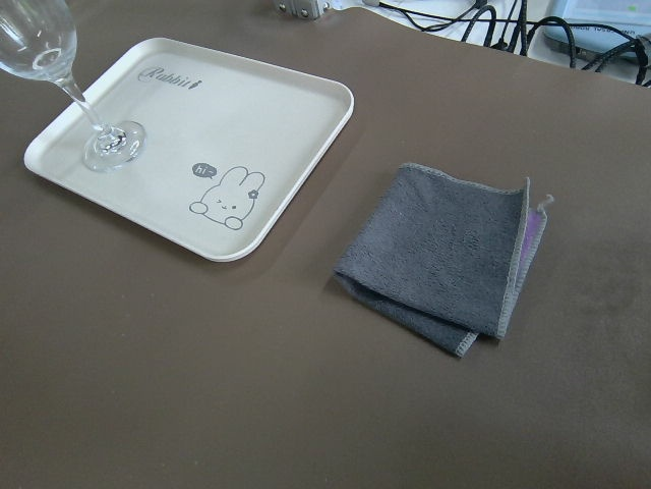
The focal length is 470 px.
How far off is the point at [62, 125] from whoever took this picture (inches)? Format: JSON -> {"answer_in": 20.4}
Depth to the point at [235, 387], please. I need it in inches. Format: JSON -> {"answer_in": 13.2}
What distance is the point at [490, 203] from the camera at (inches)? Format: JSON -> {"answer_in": 14.5}
